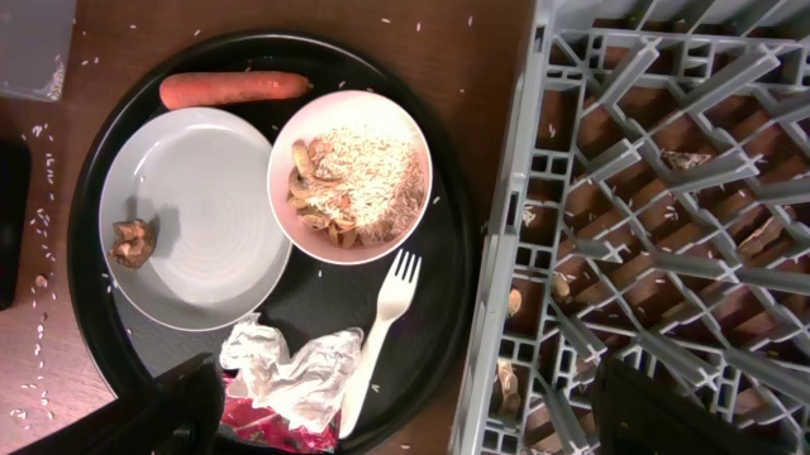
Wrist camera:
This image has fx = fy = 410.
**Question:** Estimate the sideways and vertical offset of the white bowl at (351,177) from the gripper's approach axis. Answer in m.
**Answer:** 0.039 m to the left and 0.022 m down

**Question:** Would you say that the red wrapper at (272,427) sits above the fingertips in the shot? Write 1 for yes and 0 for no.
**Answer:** 0

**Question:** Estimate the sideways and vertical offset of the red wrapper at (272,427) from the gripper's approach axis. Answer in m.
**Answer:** 0.105 m to the left and 0.213 m down

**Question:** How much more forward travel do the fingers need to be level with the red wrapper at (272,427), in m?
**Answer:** 0.160 m

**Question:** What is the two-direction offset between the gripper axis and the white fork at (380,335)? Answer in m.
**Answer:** 0.017 m to the left and 0.134 m down

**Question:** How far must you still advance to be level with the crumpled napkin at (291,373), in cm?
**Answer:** 17.7 cm

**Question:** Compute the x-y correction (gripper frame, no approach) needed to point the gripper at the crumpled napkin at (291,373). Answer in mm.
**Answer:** 89 mm to the left and 171 mm down

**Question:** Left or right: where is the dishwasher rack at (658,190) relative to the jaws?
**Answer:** right

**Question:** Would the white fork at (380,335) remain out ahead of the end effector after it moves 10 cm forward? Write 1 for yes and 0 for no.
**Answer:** 1

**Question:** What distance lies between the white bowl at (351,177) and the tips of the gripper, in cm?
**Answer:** 22.6 cm

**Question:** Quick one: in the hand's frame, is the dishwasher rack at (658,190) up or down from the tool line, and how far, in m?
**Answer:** 0.023 m down

